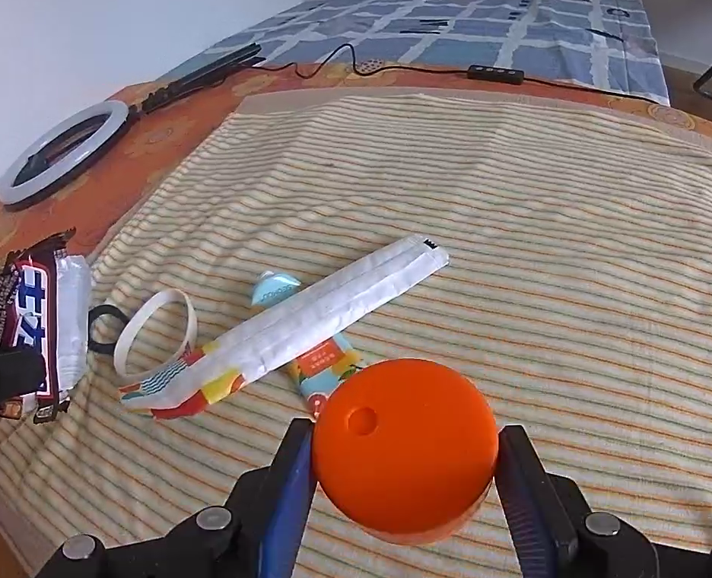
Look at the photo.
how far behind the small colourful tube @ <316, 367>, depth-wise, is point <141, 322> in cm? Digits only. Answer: 5
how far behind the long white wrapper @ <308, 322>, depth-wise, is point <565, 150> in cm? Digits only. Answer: 10
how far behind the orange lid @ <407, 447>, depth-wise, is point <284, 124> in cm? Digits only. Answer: 35
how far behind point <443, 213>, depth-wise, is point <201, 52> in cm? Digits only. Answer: 67
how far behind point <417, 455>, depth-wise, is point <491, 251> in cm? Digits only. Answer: 19
